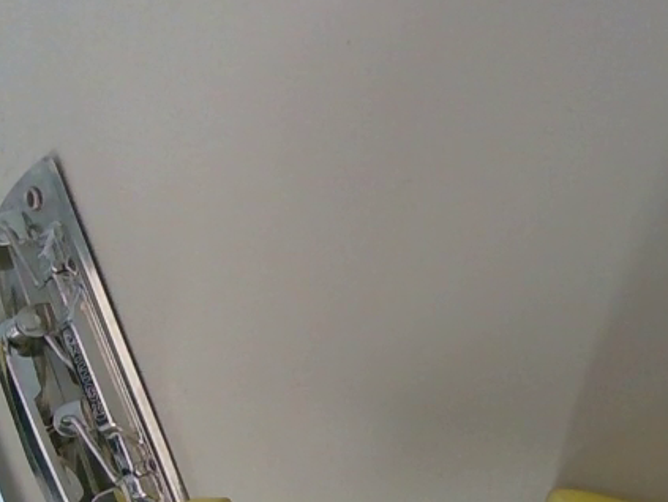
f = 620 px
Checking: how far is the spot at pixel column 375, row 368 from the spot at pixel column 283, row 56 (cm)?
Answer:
About 5.5cm.
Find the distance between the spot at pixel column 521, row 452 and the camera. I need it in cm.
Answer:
About 8.8cm.
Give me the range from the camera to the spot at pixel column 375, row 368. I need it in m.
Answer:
About 0.103m.
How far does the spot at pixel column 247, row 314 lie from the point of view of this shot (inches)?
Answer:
About 4.7in.
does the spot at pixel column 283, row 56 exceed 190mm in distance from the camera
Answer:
No.
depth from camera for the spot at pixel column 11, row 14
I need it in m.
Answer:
About 0.155m.
